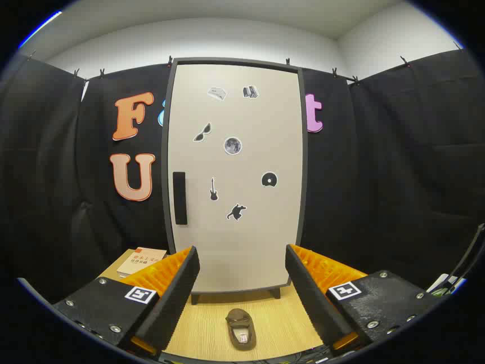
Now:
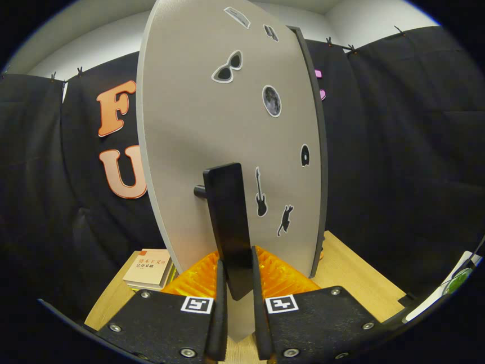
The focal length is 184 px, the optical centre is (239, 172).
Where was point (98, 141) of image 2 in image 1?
[111, 143]
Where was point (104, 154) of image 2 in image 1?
[115, 156]
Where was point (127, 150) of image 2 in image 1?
[137, 157]
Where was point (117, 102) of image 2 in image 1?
[134, 111]
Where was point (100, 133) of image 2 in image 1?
[114, 137]
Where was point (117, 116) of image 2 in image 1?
[132, 124]
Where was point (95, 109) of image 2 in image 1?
[112, 113]
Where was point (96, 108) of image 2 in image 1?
[113, 112]
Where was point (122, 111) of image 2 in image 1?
[138, 120]
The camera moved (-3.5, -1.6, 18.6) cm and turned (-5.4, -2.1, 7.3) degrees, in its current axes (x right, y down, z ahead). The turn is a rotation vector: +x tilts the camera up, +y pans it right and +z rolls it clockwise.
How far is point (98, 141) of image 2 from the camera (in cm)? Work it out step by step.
In image 1: (111, 143)
Lens distortion: too large to triangulate
Depth by eye ≈ 59.3 cm
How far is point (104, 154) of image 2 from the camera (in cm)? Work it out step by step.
In image 1: (115, 156)
Lens distortion: too large to triangulate
Depth by eye ≈ 60.5 cm
